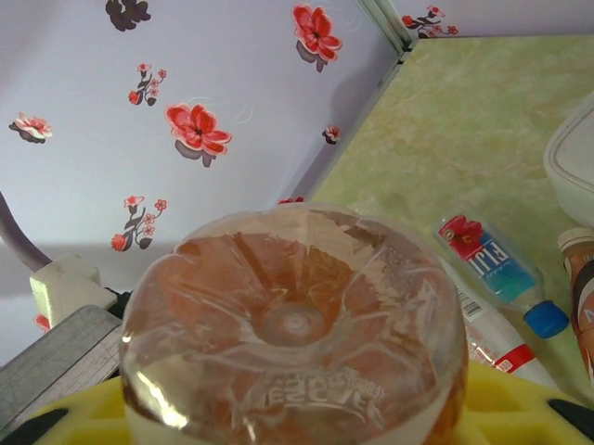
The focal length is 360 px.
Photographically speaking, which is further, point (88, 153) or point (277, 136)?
point (277, 136)

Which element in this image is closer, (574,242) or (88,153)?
(574,242)

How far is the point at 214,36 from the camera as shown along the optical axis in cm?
56.6

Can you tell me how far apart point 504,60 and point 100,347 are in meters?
0.61

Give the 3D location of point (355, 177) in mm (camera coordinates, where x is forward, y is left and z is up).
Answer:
(628, -96, 79)

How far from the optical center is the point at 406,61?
66.8 cm

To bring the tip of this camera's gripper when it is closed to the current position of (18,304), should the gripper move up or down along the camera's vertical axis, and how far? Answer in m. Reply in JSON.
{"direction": "down", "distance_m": 0.090}

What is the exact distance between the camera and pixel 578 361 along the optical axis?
12.84 inches

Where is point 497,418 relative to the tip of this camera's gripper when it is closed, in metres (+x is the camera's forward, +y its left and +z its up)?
(-0.035, -0.030, 0.005)

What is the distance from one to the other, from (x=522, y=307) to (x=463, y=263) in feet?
0.23

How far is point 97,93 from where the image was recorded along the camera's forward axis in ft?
1.70

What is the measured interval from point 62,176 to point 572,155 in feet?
2.08

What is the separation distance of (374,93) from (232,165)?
1.092 ft

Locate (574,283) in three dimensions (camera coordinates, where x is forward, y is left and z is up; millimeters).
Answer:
(325, -249, -55)

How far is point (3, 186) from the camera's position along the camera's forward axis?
0.50 meters

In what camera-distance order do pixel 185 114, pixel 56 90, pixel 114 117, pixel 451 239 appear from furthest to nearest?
pixel 185 114
pixel 114 117
pixel 56 90
pixel 451 239

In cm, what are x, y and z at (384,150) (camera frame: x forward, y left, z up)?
(60.8, -14.3, 12.2)

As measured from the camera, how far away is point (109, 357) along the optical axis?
0.10 meters

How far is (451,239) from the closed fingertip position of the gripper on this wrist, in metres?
0.35

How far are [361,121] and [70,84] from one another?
19.07 inches

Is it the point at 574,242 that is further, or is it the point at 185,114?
the point at 185,114

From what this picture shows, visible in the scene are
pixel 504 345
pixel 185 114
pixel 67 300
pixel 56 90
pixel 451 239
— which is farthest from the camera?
pixel 185 114

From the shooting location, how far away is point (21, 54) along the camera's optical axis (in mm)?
461

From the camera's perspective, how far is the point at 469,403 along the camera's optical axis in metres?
0.07

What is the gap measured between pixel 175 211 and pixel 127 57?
253 mm

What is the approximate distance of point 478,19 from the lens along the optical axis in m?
0.56

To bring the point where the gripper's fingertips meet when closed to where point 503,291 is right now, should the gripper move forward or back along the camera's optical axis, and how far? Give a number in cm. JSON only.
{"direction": "forward", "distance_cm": 26.9}
